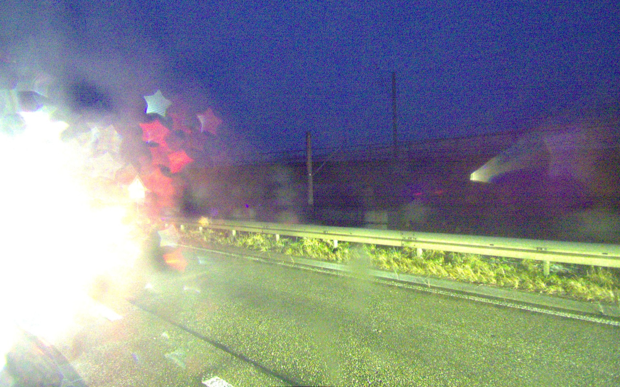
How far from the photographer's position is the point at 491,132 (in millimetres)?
21401

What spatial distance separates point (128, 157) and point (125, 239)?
30.3 ft

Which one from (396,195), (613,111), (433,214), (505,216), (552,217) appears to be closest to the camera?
(613,111)

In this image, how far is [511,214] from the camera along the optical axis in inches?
823

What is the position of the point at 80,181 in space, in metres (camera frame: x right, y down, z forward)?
(-32.72, -1.58, 47.02)

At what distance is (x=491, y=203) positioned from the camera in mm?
21608

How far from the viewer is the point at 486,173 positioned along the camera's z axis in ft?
51.2

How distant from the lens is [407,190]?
25870 mm

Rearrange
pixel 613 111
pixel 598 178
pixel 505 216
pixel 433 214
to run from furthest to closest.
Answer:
pixel 433 214 → pixel 505 216 → pixel 613 111 → pixel 598 178

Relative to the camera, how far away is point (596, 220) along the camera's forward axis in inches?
708

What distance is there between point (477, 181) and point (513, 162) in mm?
2872

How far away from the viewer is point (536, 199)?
19916 mm

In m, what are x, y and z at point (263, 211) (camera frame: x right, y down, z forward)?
(-5.10, 2.21, 39.07)

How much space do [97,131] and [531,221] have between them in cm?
2476

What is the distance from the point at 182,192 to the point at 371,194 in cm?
4117

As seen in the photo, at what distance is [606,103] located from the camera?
1744 centimetres

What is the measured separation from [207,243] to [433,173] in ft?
39.4

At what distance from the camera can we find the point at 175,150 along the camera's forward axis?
1660 centimetres

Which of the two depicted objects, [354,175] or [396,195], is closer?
[354,175]

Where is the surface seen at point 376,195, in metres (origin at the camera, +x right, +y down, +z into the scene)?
(5.04, 0.19, 22.88)

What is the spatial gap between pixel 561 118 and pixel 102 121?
2473cm

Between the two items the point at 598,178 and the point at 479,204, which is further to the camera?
the point at 479,204
